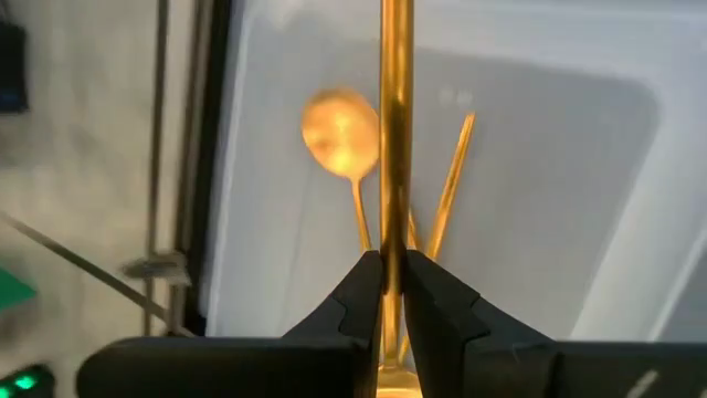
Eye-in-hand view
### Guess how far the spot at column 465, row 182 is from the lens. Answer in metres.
Estimated at 0.198 m.

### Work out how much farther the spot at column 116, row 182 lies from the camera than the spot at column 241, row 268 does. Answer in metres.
1.489 m farther.

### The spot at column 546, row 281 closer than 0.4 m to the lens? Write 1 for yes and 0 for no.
1

